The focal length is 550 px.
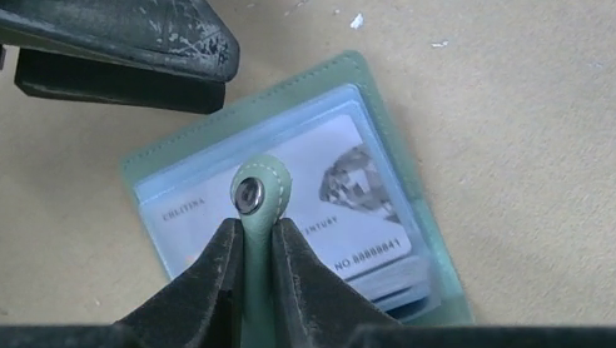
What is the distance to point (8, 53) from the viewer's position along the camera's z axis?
295 millimetres

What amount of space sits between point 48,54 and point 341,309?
160mm

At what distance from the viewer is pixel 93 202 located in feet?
0.83

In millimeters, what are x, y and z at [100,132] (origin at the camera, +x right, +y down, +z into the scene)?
(-103, -21, 262)

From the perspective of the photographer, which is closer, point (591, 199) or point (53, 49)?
point (53, 49)

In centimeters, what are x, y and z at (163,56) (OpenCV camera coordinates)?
(-4.2, -3.3, 15.2)

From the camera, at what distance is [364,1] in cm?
23.6

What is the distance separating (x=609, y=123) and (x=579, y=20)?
0.04 meters

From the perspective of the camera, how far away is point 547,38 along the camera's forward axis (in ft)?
0.69

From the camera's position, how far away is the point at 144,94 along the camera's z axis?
197mm

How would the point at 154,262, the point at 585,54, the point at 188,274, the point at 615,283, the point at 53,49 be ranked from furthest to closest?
1. the point at 154,262
2. the point at 585,54
3. the point at 615,283
4. the point at 53,49
5. the point at 188,274

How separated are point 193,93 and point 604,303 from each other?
157 millimetres

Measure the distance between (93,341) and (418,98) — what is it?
197 mm

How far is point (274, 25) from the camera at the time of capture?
0.25m

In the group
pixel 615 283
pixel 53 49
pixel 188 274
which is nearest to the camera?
pixel 188 274

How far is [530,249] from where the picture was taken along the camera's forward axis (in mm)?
192

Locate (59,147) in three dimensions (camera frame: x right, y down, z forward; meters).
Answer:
(-0.127, -0.014, 0.267)

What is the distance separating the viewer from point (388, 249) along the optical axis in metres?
0.17

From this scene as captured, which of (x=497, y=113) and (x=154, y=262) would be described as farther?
(x=154, y=262)

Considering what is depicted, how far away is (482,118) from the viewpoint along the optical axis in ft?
0.68

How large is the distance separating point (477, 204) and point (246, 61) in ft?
0.39

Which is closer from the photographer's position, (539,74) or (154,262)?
(539,74)

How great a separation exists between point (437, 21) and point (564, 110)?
0.196ft
